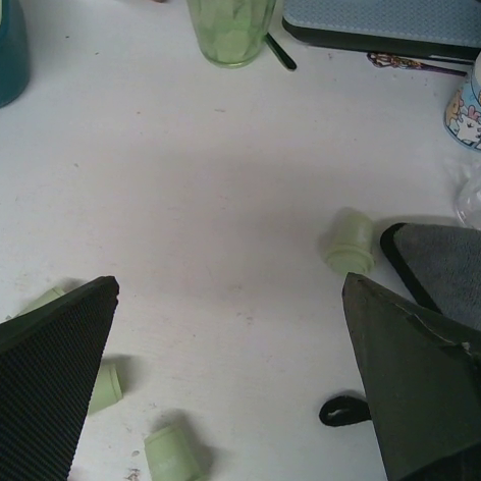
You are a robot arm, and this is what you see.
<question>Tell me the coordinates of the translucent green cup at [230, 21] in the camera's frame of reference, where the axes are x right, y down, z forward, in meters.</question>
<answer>(0.001, -0.175, 0.321)</answer>
